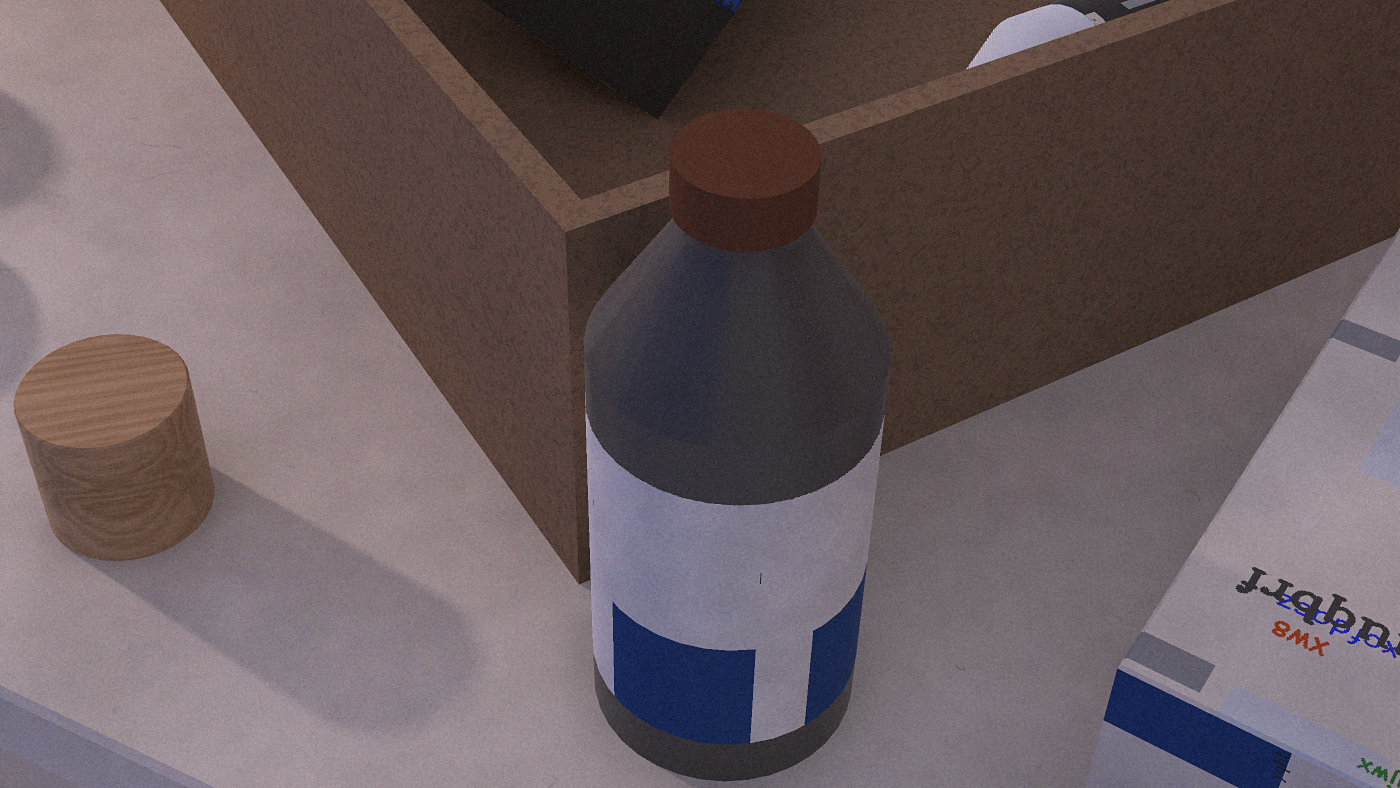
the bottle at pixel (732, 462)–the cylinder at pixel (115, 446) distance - 7 inches
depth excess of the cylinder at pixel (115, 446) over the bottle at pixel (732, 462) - 4 inches
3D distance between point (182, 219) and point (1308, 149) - 14 inches
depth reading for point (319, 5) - 21 inches
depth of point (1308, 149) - 22 inches
